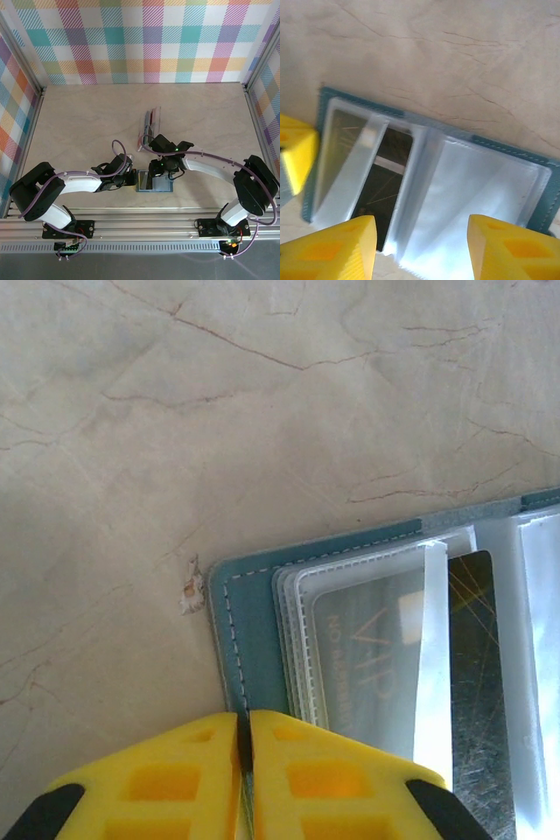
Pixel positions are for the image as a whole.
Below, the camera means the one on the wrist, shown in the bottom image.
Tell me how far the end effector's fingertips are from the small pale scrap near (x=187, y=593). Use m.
0.031

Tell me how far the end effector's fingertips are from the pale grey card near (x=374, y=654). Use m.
0.033

